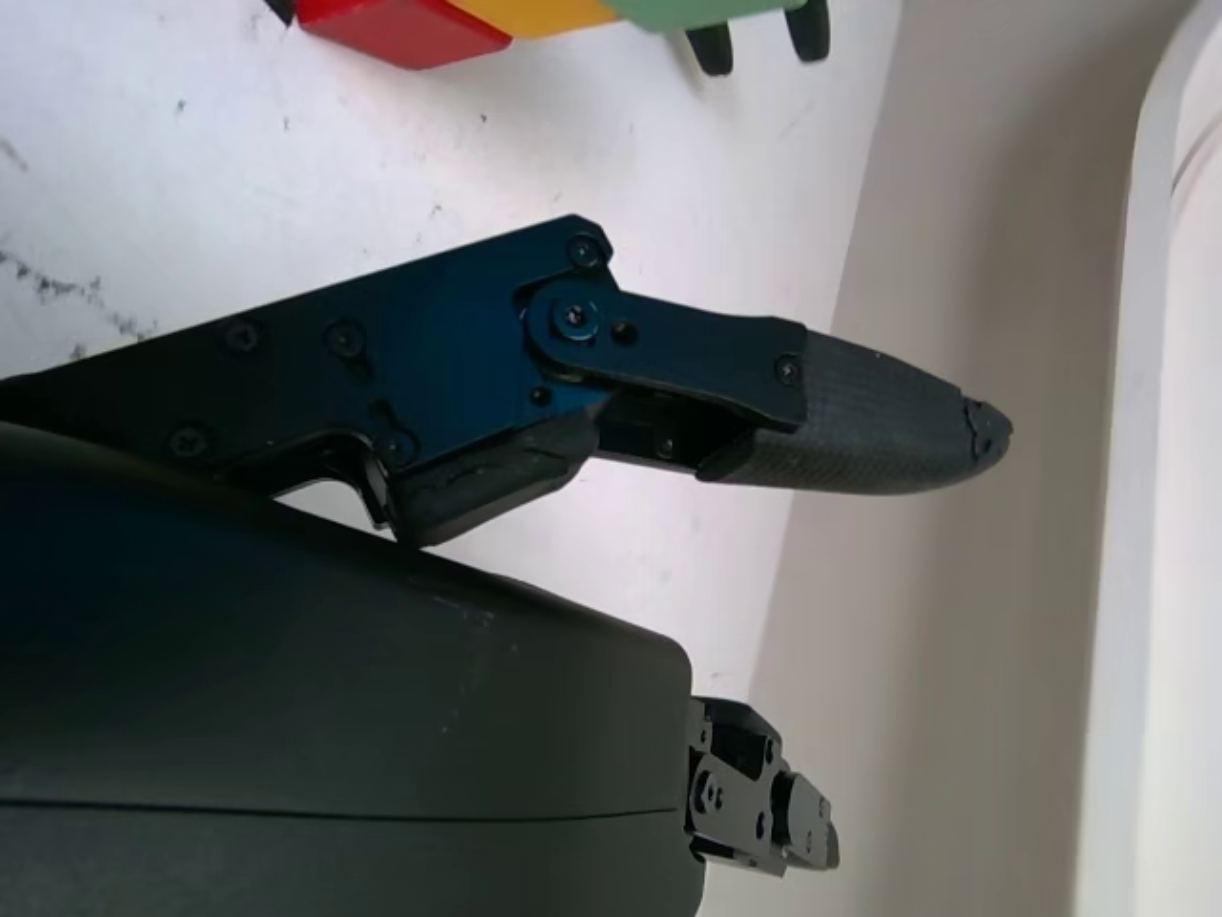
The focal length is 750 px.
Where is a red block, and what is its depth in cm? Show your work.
Location: (409, 33)
Edge pixels: (317, 34), (506, 34)
Size in pixels = 506 − 317 = 189 px
True size ≈ 6.0 cm
Distance = focal length × true size / size in pixels = 750 × 6.0 / 189 = 23.8 cm
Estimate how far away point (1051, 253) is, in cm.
100.4
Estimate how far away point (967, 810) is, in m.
0.764
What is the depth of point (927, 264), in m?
1.003
